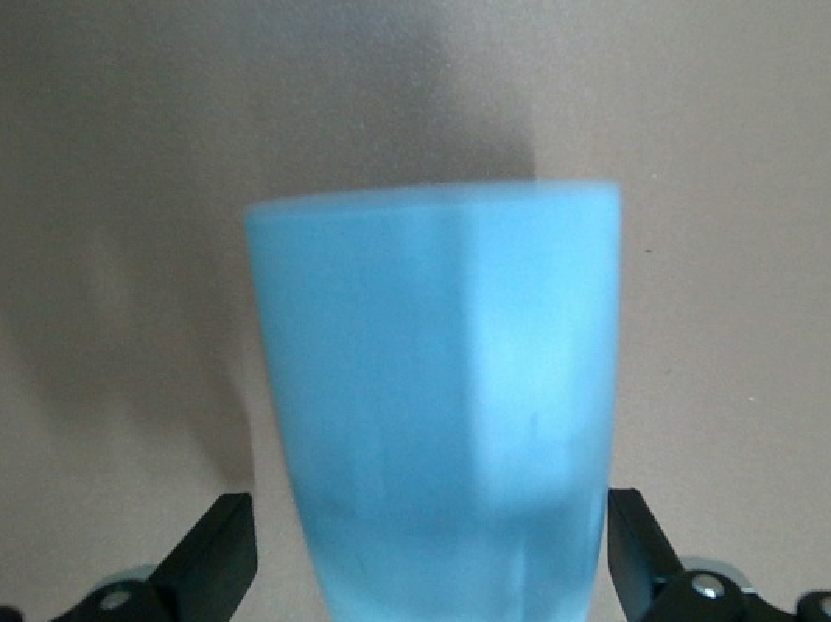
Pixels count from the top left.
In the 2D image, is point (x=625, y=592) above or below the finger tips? below
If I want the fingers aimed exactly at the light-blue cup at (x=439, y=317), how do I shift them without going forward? 0.4 centimeters to the right and 6.2 centimeters up
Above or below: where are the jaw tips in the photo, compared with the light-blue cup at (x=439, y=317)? below
